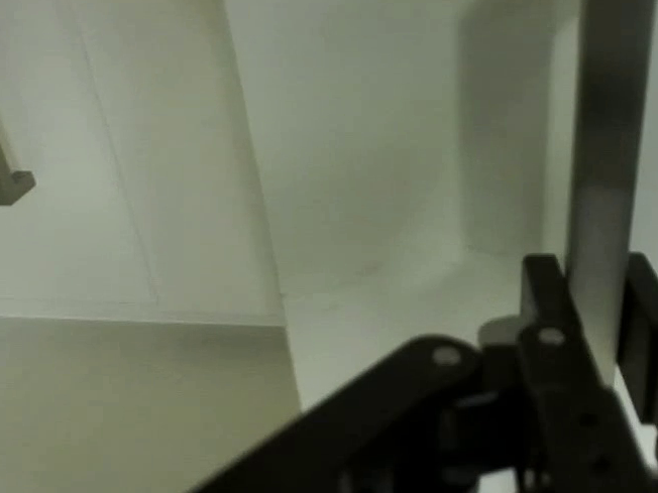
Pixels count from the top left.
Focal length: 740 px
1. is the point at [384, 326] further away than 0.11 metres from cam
Yes
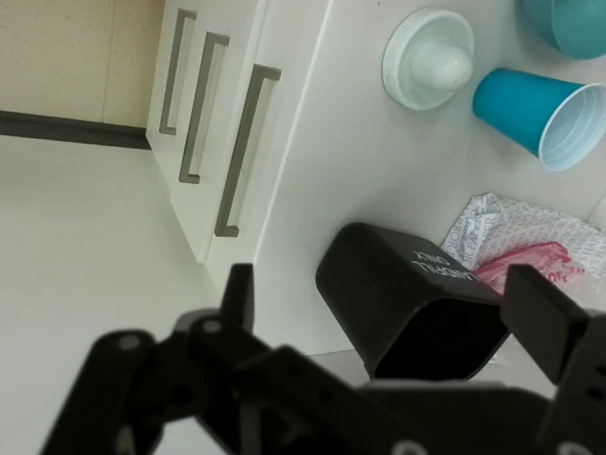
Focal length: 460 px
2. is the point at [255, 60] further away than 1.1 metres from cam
No
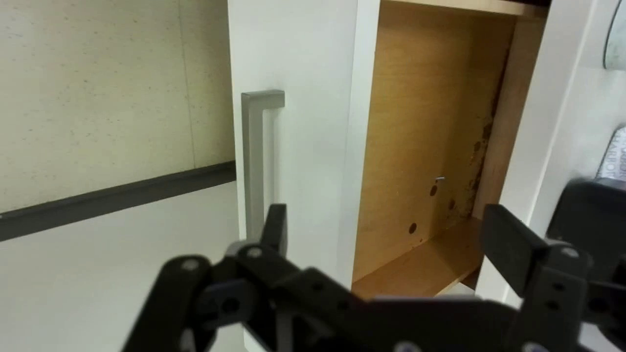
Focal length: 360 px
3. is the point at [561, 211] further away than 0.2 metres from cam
Yes
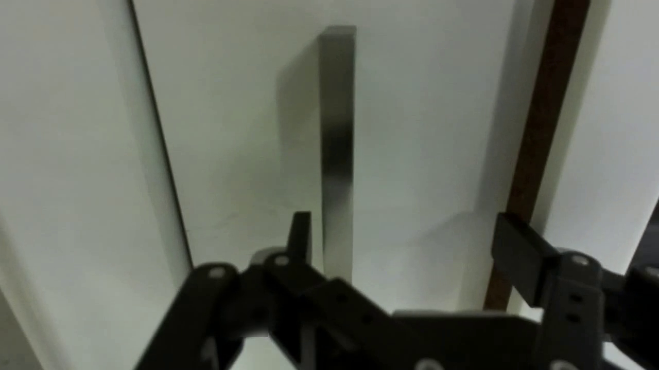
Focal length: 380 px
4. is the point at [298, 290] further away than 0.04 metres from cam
Yes
